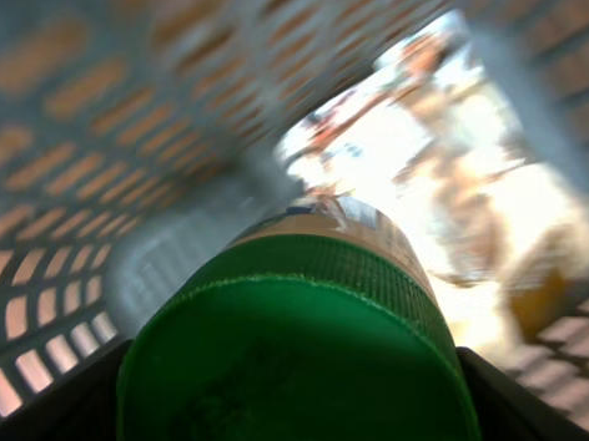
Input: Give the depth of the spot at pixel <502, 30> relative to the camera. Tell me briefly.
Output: Around 276 mm.
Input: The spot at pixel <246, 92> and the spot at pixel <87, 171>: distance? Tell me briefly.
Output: Straight line: 78 mm.
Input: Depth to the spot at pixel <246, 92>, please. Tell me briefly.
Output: Somewhere near 190 mm.
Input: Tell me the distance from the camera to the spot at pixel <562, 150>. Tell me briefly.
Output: About 288 mm.
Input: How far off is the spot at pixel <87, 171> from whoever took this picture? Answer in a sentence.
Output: I'd estimate 169 mm.
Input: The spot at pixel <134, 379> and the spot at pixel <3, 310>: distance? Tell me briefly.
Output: About 165 mm.
